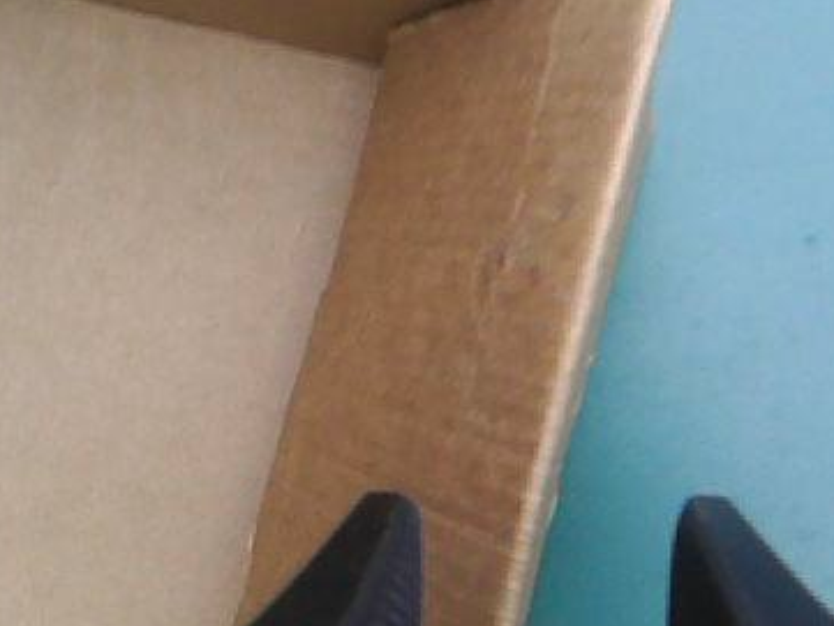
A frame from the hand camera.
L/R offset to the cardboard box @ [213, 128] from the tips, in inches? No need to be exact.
From here, 3 inches left.

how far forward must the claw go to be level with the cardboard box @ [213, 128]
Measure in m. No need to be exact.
The cardboard box @ [213, 128] is 0.17 metres ahead.

